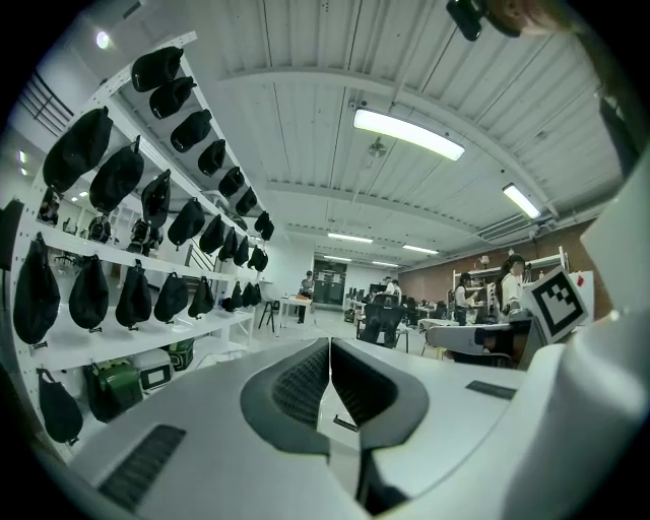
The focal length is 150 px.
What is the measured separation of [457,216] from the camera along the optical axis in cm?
274.1

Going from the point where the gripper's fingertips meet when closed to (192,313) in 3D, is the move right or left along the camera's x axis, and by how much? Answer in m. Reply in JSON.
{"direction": "left", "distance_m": 0.830}

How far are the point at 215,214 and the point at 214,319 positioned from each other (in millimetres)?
876

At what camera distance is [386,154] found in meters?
1.811

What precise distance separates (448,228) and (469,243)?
1.443m

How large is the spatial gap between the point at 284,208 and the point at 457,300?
4.326 meters

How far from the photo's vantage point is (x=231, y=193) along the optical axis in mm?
947

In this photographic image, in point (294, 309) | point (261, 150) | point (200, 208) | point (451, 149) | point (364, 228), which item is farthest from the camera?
point (294, 309)

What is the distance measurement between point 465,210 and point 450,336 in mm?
3747

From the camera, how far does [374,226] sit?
4065 millimetres

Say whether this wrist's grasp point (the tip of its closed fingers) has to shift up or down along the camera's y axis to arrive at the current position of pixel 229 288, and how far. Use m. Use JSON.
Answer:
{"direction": "down", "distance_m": 0.296}

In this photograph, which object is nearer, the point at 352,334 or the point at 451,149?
the point at 451,149

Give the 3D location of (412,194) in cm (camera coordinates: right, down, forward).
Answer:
(156.1, -125.9, 248.5)

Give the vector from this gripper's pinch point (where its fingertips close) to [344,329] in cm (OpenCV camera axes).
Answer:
(46.3, 183.5, 399.8)

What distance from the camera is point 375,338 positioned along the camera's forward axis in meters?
1.835

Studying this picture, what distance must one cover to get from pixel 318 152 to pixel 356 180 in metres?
0.820

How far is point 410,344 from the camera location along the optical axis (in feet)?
9.730

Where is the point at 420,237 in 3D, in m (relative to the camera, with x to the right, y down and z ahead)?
(2.741, -0.756, 4.103)

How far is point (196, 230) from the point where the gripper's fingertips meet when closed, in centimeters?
92.8

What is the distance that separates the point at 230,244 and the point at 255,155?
1918mm

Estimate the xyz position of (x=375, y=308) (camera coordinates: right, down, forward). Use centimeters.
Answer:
(57.8, 55.9, 179.5)

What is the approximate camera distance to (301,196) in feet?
10.247

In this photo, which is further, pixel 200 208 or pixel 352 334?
pixel 352 334

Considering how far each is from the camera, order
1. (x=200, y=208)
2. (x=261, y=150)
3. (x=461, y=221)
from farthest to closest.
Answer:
(x=461, y=221)
(x=261, y=150)
(x=200, y=208)

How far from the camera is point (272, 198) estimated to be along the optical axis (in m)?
3.173

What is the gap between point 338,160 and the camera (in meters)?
2.089

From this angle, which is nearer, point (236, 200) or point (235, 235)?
point (235, 235)
